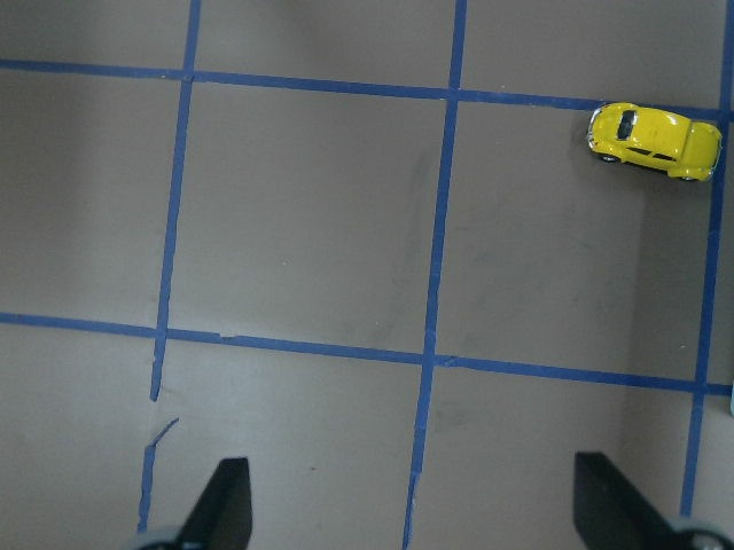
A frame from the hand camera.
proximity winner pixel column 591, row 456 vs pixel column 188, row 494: Pixel column 591, row 456.
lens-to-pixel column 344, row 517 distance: 485 millimetres.
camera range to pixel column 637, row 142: 438 millimetres.
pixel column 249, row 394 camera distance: 489 millimetres.
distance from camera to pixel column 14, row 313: 502 millimetres.
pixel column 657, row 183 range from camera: 470 millimetres.
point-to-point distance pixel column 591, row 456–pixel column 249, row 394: 393 millimetres.
